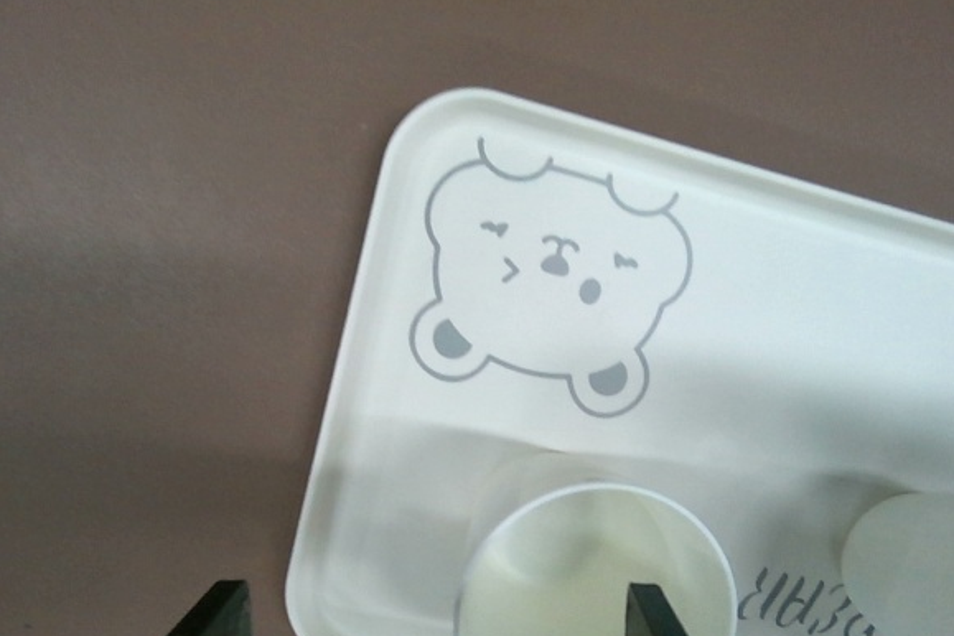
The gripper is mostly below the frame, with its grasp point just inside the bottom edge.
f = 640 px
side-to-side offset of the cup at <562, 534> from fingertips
1.7 inches right
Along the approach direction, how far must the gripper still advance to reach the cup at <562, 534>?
about 3.2 inches
